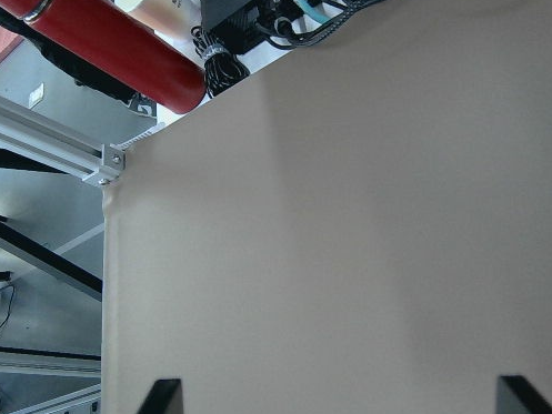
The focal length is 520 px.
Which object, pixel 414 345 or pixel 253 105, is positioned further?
pixel 253 105

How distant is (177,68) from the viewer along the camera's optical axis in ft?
1.838

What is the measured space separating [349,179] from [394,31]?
118 millimetres

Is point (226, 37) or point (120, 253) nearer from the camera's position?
point (120, 253)

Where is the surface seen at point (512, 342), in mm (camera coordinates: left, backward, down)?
(-126, -272, 72)

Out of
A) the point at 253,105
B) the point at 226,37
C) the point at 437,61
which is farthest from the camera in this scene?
the point at 226,37

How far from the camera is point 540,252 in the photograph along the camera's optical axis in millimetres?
276

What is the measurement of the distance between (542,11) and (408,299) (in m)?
0.198

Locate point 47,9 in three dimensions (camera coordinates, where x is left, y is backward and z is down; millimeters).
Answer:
(200, -457, -173)

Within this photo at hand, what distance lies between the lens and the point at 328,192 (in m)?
0.372

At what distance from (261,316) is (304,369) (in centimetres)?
5.2

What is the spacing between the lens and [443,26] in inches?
13.98

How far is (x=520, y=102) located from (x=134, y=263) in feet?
1.119

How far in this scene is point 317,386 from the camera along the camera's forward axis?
334mm

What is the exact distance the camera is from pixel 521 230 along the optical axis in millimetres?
285

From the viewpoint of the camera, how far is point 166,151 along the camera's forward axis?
1.622 feet

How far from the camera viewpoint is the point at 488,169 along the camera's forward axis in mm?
307

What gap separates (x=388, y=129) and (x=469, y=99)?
0.057m

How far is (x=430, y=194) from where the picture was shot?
32.4 cm

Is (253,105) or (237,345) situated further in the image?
(253,105)

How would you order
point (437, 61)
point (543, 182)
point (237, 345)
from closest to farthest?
point (543, 182) < point (437, 61) < point (237, 345)

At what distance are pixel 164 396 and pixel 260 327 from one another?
24.4 cm

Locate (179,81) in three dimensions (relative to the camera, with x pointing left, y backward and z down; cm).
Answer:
(10.5, -56.6, -13.7)
